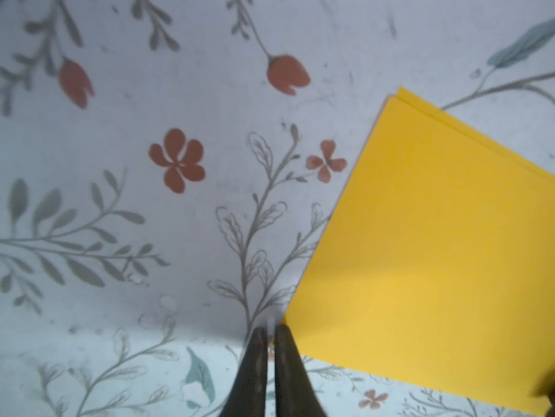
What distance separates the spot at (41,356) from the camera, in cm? Close to 9.0 cm.
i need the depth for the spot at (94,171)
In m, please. The depth is 0.068 m.
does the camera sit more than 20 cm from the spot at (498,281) Nope.
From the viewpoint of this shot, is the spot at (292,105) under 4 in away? Yep.
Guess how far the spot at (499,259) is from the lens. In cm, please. That's 9.2 cm.
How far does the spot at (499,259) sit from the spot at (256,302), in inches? Approximately 3.8 in.
